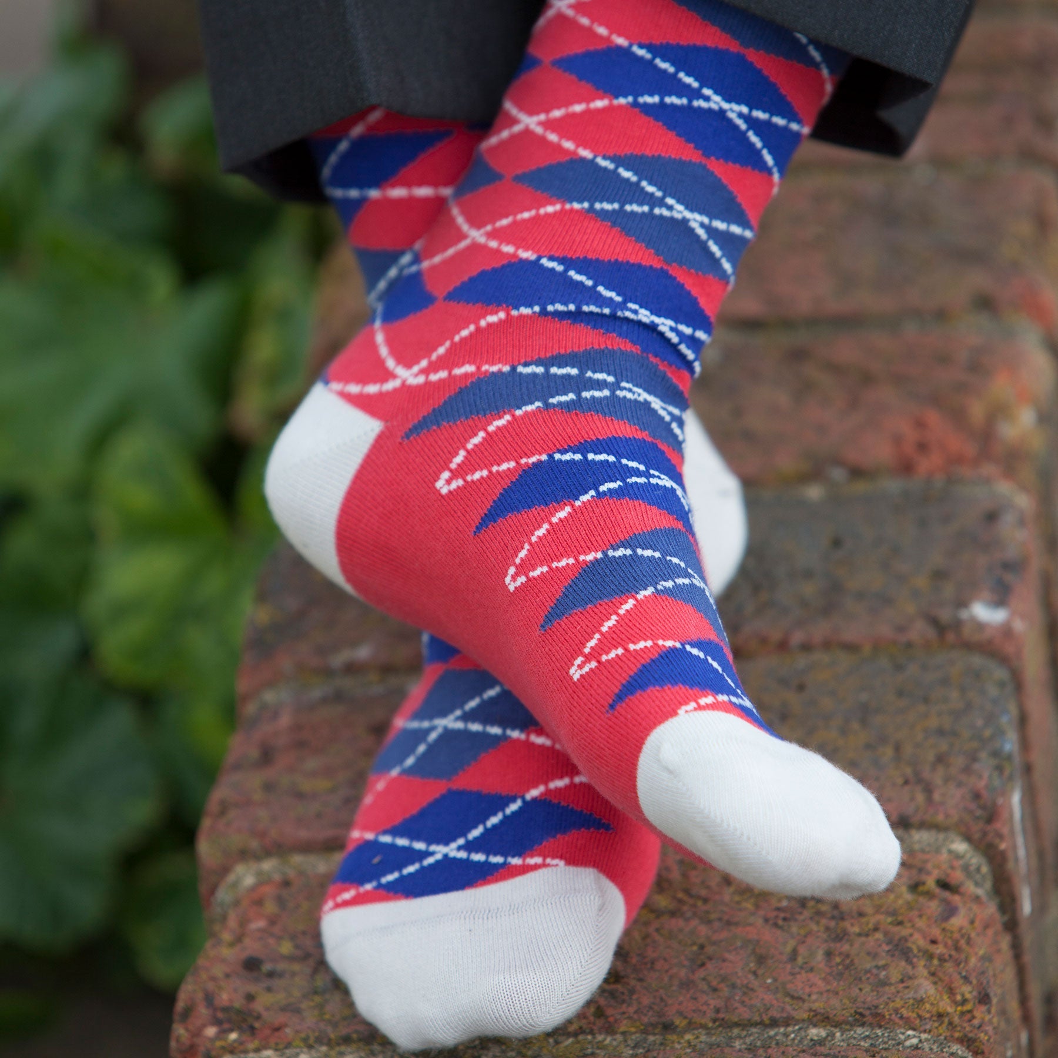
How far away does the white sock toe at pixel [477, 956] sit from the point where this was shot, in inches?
About 21.8 inches
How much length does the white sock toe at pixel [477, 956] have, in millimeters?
About 90 millimeters
